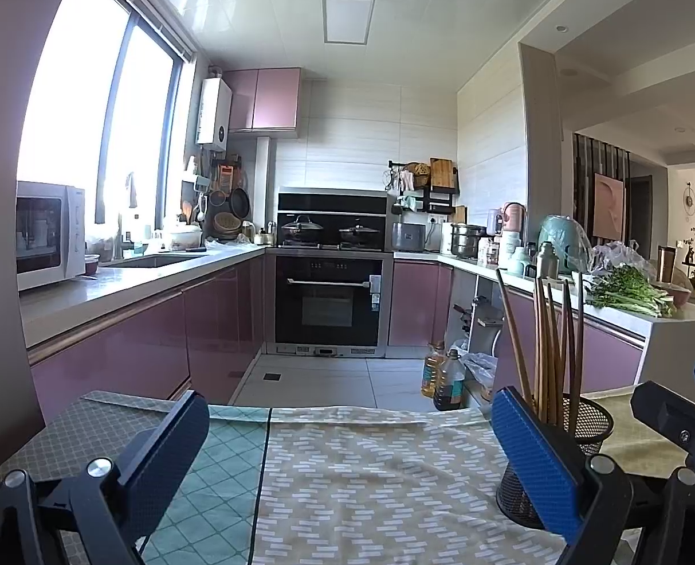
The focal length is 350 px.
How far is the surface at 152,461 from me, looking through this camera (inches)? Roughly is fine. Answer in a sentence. It's roughly 3 inches from the lens.
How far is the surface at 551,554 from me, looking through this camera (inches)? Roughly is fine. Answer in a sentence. It's roughly 7 inches from the lens.
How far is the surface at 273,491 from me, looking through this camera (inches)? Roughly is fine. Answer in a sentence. It's roughly 11 inches from the lens.
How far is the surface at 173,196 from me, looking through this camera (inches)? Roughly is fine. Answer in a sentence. It's roughly 85 inches from the lens.
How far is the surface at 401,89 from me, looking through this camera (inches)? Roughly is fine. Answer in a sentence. It's roughly 110 inches from the lens.
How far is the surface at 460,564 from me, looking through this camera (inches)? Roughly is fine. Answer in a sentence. It's roughly 7 inches from the lens.
